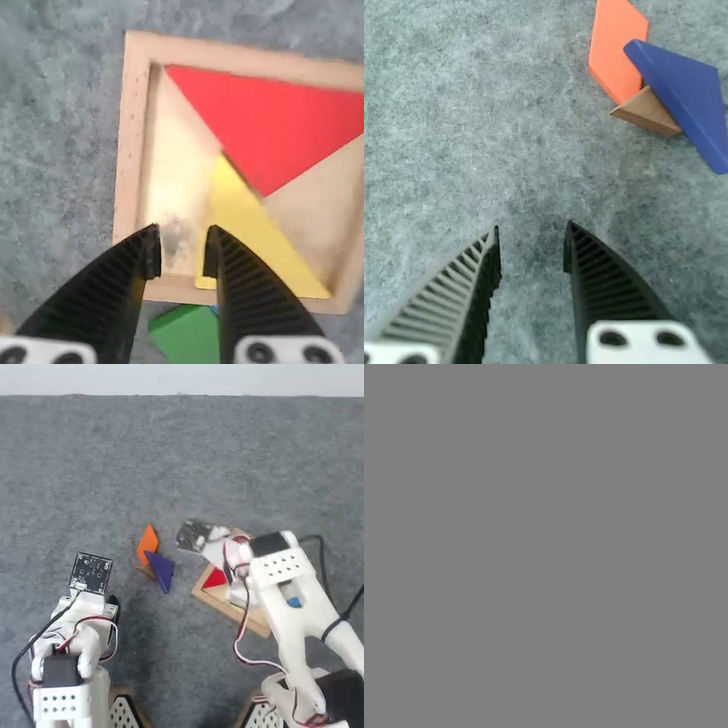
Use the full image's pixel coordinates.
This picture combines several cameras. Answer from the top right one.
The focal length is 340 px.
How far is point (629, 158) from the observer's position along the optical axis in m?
0.147

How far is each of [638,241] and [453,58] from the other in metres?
0.117

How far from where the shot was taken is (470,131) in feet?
0.495

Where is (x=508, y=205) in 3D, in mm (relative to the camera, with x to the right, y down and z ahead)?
(-16, 10, 150)

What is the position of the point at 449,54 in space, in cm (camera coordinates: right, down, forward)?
(-4.5, -6.0, 15.9)

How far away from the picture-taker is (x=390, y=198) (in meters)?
0.151

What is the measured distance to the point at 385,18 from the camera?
0.163 meters

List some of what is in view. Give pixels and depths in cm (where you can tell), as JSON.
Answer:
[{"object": "blue triangle", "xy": [684, 94]}, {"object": "orange parallelogram", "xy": [612, 42], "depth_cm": 15.6}, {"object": "grey mat", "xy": [408, 114], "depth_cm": 15.6}, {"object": "brown triangle", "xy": [646, 114], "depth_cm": 14.5}]

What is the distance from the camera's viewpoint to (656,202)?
0.481 ft

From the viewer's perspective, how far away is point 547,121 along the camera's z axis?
0.490 feet

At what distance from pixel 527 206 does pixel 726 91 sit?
0.322 ft

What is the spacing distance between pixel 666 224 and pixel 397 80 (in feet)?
0.448

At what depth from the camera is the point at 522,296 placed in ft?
0.476

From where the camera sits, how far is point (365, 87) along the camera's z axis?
158 mm

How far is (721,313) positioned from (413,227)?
0.432ft
